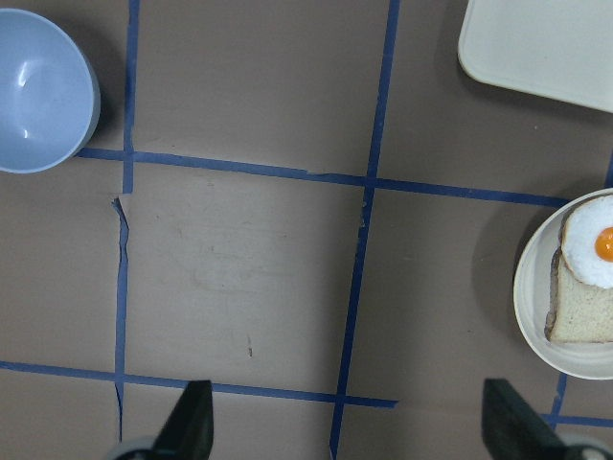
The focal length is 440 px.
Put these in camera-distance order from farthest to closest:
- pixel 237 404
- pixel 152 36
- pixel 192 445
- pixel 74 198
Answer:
pixel 237 404 > pixel 74 198 > pixel 152 36 > pixel 192 445

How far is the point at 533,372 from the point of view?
48.4 cm

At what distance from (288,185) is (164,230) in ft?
0.44

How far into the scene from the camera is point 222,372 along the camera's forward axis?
1.571 feet

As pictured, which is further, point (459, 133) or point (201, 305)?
point (201, 305)

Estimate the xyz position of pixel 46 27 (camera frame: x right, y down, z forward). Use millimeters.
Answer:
(-223, -174, 375)

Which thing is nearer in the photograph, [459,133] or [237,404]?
[459,133]

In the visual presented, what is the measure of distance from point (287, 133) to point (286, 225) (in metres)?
0.09

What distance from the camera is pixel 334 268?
46.0cm

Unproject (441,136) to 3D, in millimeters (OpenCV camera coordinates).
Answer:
(130, -94, 436)

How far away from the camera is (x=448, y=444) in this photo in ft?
1.64

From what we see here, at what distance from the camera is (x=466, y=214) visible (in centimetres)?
45.1

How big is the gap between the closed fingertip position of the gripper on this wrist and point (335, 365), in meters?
0.33

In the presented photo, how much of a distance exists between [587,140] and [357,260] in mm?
256

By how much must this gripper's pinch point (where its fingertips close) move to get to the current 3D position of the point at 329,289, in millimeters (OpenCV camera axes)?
(8, 3, 303)

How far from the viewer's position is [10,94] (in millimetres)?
416

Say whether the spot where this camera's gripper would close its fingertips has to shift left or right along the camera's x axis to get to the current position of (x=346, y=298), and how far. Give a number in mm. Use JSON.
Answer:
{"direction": "right", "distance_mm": 27}

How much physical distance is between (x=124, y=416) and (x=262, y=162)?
1.042 ft

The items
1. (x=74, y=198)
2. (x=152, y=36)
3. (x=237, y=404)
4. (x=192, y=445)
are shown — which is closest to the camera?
(x=192, y=445)

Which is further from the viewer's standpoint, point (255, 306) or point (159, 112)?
point (255, 306)

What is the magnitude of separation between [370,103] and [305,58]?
75 millimetres

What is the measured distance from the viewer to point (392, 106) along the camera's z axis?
43.1 centimetres

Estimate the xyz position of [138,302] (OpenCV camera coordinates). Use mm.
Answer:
(-178, 73, 463)

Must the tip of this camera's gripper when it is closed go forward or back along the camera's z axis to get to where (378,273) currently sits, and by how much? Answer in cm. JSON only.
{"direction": "forward", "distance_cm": 30.1}

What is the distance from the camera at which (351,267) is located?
0.46 metres

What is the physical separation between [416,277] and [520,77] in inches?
8.63

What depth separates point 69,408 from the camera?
485 mm
